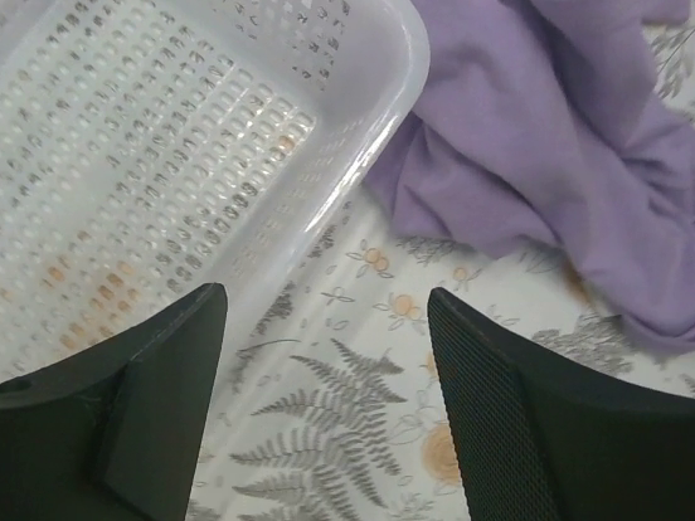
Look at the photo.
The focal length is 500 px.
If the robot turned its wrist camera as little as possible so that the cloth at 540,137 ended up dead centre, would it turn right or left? right
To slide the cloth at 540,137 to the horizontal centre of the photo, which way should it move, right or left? left
